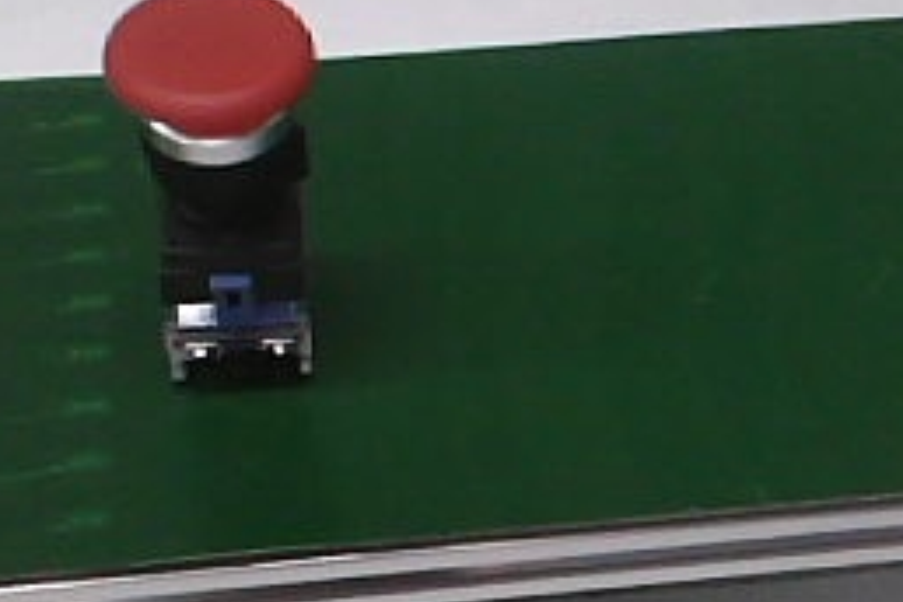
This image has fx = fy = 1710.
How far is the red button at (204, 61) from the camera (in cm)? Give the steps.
Actual span ≈ 3.7 cm
Edge pixels: (106, 61), (313, 61)
Span in pixels = 313 − 106 = 207 px
Depth = focal length × actual span / span in pixels = 1710 × 3.7 / 207 = 30.6 cm
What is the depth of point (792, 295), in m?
0.374
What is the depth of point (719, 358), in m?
0.362
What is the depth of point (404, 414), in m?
0.351
